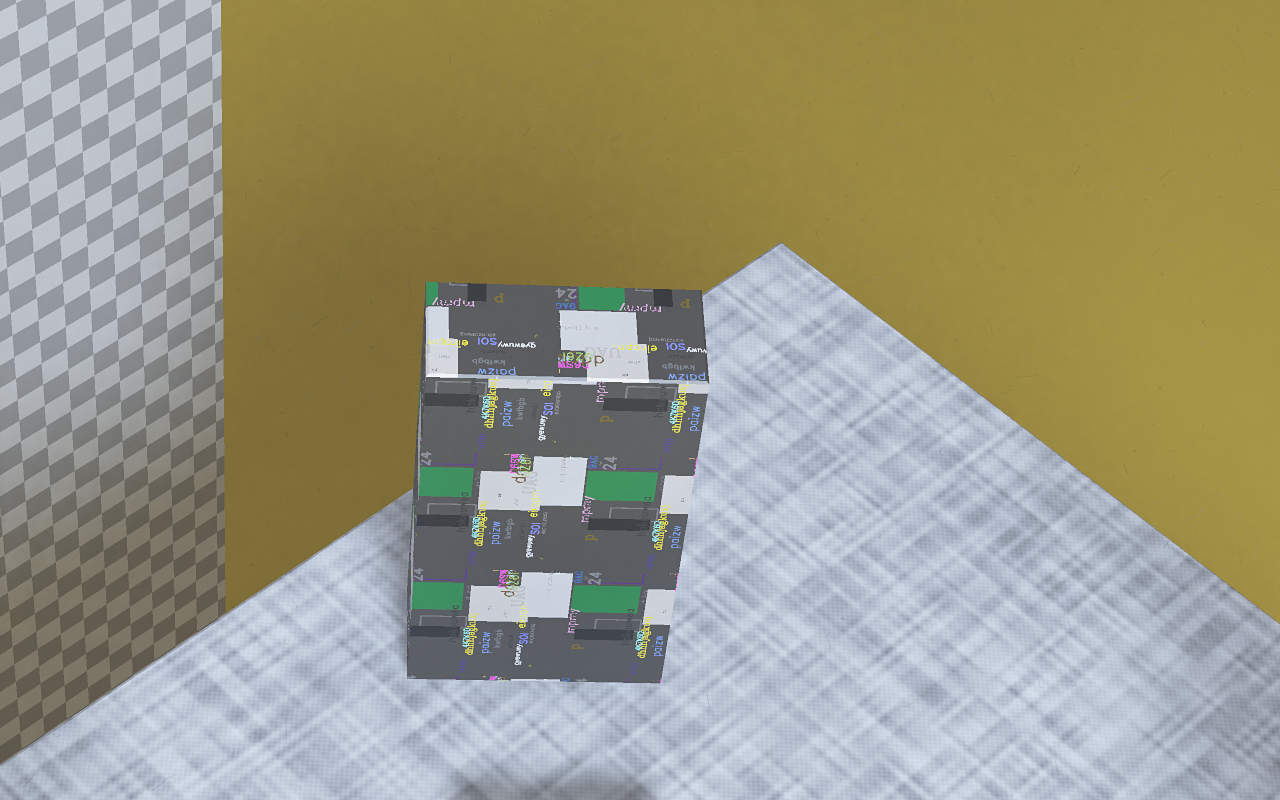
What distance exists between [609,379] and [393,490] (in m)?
1.22

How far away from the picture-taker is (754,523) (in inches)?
45.90

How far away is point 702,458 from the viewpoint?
1.18 meters

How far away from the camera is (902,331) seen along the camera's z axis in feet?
7.70

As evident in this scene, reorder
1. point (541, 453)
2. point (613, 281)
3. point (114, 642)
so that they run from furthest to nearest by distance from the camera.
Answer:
point (613, 281) > point (114, 642) > point (541, 453)

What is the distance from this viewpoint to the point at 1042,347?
2.35 metres

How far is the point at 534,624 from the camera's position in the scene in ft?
3.56

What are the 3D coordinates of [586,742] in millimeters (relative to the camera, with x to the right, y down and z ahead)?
(-18, 118, 1094)

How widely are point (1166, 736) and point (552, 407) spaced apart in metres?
0.27

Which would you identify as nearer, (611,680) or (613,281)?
(611,680)

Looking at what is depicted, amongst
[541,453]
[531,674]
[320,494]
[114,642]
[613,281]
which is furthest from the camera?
[613,281]

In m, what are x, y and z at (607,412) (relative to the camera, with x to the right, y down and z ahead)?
(-0.010, 0.004, 1.004)

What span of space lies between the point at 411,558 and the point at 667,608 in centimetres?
8.9

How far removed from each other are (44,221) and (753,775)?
0.58 meters

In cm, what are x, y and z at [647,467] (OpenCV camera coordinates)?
(0.2, 2.2, 102.5)

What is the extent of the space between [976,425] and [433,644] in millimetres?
243

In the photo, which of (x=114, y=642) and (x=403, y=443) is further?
(x=403, y=443)

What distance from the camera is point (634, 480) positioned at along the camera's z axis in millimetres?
1029

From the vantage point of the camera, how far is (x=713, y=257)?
2381 mm

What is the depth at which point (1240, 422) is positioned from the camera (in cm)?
231.9

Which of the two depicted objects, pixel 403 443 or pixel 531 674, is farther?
pixel 403 443

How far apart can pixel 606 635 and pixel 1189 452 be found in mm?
1272

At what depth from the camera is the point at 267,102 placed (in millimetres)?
2447
